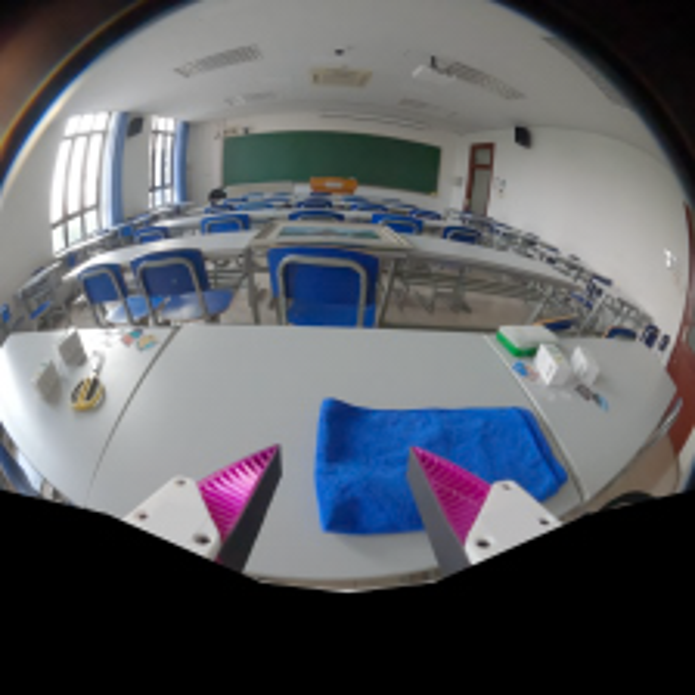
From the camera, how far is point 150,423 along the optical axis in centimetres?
26.5

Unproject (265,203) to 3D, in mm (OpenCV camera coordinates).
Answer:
(-837, -1451, 2385)

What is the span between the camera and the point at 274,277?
0.916 meters

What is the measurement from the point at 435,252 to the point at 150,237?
76.85 inches

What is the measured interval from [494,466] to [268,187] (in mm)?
7169

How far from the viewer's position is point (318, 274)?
88.3 centimetres

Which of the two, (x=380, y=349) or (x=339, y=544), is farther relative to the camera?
(x=380, y=349)

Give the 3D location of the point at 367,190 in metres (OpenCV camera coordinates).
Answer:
(0.503, -3.981, 6.123)

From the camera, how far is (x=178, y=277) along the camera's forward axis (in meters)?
0.915

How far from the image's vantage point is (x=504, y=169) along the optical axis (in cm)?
398.9

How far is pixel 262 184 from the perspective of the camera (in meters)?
5.663

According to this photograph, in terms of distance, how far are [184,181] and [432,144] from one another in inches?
259.30

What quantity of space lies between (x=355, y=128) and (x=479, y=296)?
17.992 feet

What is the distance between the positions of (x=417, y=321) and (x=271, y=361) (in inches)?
75.74

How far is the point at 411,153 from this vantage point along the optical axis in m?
5.525

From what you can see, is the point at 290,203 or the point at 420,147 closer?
the point at 290,203

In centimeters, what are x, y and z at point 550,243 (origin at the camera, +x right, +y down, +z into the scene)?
(330.1, -167.8, 322.9)

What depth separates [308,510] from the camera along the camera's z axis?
0.706ft

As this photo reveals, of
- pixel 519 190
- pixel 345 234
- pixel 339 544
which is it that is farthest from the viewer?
pixel 519 190

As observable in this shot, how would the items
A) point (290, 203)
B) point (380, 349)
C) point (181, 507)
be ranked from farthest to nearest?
point (290, 203)
point (380, 349)
point (181, 507)

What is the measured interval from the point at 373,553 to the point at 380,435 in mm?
134

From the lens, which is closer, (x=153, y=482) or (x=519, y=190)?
(x=153, y=482)

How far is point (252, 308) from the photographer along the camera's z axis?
136.2 centimetres
